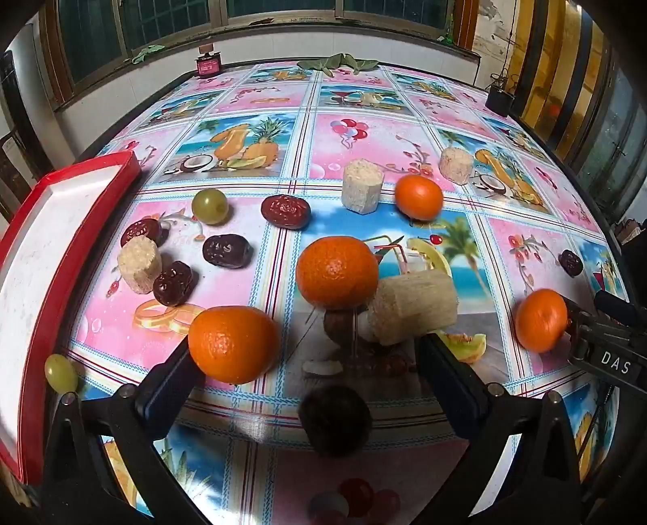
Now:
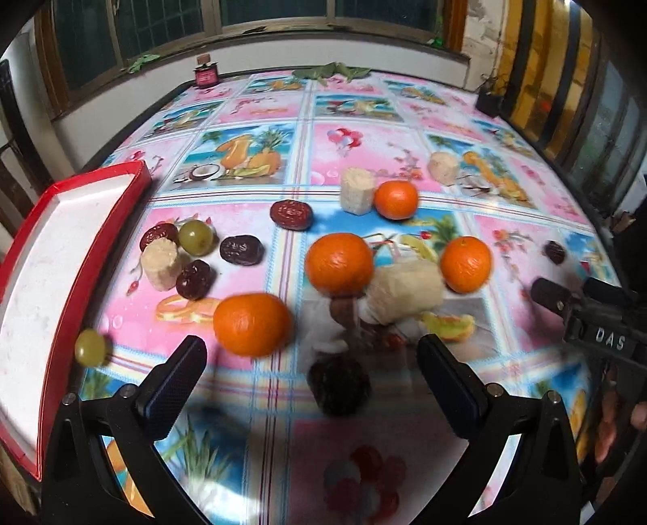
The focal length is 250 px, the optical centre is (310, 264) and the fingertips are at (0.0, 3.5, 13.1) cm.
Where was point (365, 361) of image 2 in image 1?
[361, 386]
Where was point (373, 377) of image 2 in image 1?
[370, 404]
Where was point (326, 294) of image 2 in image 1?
[320, 307]
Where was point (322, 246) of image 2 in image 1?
[316, 253]
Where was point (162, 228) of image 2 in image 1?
[144, 224]
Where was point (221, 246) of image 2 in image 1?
[204, 246]
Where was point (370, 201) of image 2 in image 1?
[376, 198]
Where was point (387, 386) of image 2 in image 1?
[385, 416]
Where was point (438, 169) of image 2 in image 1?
[449, 166]
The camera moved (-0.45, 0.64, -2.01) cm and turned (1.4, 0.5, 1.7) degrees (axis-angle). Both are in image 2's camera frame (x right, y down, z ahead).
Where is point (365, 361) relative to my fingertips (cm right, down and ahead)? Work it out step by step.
In image 1: (361, 386)
Lens distortion: too large to triangulate
Depth by eye ≈ 12.1 cm
Right of the camera ≈ 2.8 cm
Down from the camera ≈ 5.0 cm
Offset = (right, down, depth) − fingertips = (2.8, 5.0, 12.1) − (0.0, 3.5, 13.1) = (2.8, 1.5, -1.0) cm
Between the fingers? maybe
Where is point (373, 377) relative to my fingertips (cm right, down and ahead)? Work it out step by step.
In image 1: (370, 404)
Lens distortion: too large to triangulate
Depth by eye ≈ 11.6 cm
Right of the camera ≈ 3.2 cm
Down from the camera ≈ 5.8 cm
Offset = (right, down, depth) − fingertips = (3.2, 5.8, 11.6) − (0.0, 3.5, 13.1) = (3.2, 2.3, -1.5) cm
Between the fingers? no
